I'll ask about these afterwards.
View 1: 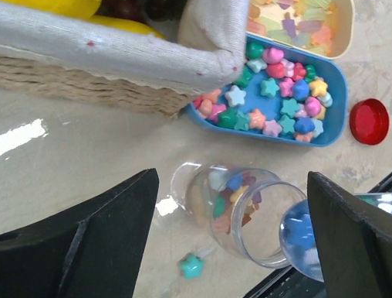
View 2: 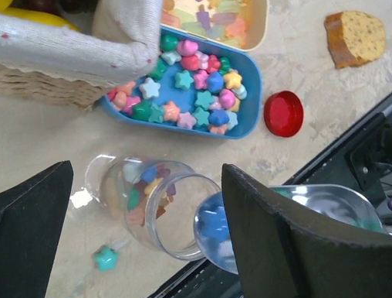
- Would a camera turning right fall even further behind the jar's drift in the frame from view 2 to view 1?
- no
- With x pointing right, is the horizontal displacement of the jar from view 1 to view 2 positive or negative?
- negative
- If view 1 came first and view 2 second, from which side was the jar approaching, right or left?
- right
